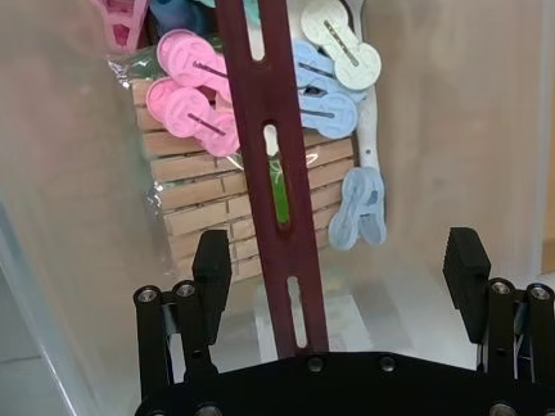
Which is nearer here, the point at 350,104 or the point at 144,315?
the point at 144,315

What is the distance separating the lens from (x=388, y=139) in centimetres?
33.5

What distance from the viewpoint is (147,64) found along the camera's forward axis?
10.62 inches

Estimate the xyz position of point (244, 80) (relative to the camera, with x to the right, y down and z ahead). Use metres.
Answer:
(-0.009, -0.036, 0.142)

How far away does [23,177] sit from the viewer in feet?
1.063

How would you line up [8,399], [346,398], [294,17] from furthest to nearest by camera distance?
1. [8,399]
2. [294,17]
3. [346,398]

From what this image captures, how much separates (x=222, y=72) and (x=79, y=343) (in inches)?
9.34

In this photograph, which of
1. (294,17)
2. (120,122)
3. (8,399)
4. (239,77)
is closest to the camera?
(239,77)

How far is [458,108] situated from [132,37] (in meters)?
0.209

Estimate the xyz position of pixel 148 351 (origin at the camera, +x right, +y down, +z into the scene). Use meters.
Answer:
(-0.036, 0.040, 0.143)

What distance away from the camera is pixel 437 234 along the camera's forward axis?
370 millimetres

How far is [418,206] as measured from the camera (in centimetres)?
35.9

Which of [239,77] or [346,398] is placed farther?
[239,77]

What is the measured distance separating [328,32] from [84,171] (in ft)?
0.578

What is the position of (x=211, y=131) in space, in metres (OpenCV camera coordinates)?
(-0.035, -0.040, 0.267)

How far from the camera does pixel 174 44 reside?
0.248 metres

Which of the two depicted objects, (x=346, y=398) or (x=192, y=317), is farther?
(x=192, y=317)

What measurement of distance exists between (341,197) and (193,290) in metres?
0.183

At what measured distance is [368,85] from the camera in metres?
0.265

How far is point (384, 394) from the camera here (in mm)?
114

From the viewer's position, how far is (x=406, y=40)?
0.308 meters

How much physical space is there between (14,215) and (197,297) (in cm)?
23.3

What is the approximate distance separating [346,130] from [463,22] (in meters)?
0.113
